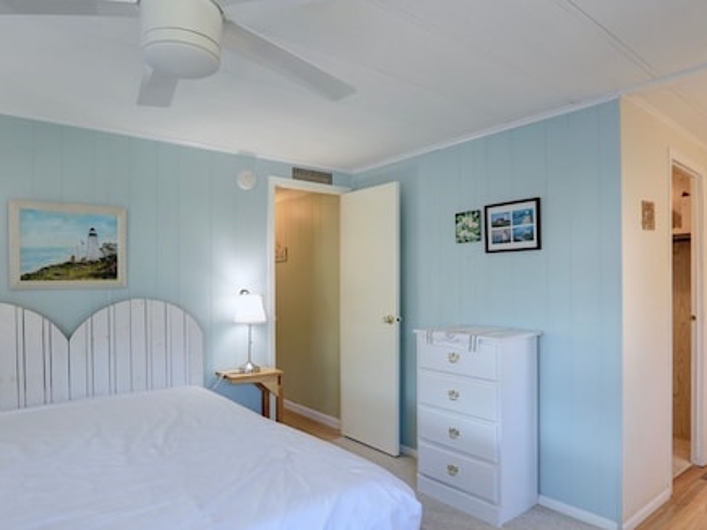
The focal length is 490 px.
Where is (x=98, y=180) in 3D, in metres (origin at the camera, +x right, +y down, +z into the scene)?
(-1.64, -0.54, 3.20)

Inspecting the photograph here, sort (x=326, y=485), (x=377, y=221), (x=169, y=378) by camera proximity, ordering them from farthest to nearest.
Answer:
(x=377, y=221) > (x=169, y=378) > (x=326, y=485)

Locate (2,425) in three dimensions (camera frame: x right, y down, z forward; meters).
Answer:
(-1.70, 0.78, 2.38)

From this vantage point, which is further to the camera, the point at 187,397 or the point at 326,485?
the point at 187,397

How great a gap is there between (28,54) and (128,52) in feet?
1.48

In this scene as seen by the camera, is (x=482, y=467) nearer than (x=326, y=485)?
No

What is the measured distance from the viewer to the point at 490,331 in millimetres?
3054

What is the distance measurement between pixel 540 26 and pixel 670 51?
2.25 feet

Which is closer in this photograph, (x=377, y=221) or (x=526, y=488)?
(x=526, y=488)

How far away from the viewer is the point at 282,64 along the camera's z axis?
1.60 m

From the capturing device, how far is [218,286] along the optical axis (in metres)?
3.66

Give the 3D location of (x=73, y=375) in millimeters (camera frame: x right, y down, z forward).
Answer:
(-1705, 677, 2998)

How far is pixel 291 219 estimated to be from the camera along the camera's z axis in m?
5.28

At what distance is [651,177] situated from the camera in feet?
9.40

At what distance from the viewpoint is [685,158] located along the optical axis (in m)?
3.28

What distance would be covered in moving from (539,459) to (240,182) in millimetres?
2829

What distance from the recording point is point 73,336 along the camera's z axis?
3016 mm

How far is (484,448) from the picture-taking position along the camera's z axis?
9.05 ft

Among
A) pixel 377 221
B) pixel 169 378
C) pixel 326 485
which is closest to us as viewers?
pixel 326 485

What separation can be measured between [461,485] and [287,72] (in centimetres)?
247

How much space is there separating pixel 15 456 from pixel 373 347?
2509 millimetres

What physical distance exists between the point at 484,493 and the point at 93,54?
298 cm

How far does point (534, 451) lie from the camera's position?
2.92 metres
